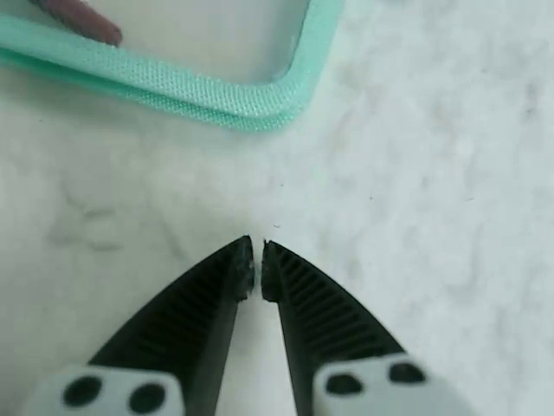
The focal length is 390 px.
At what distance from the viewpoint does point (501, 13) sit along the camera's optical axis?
17.9cm

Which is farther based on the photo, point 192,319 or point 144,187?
point 144,187

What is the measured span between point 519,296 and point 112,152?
7.37 inches

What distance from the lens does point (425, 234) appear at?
0.572 ft

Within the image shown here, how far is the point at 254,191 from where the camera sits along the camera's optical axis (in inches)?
6.64

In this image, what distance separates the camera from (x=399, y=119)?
0.580 feet

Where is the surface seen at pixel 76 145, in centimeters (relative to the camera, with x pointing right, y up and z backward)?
(-8.5, 2.6, -16.0)

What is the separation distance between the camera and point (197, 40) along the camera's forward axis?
0.535 ft

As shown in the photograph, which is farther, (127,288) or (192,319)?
(127,288)

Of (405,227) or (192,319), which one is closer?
(192,319)

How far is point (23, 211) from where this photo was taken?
6.11 inches

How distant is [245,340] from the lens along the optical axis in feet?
0.518

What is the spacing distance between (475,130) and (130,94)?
0.151 meters

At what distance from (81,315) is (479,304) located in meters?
0.167

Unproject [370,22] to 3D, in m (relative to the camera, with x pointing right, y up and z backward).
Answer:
(0.039, 0.084, -0.178)

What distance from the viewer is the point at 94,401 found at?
0.235 feet

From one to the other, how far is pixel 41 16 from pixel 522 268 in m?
0.234

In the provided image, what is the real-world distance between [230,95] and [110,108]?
0.167ft

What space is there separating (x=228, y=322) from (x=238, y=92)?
0.090 m

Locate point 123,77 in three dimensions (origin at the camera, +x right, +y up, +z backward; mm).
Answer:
(-62, 50, -150)

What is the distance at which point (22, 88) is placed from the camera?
15.9 centimetres
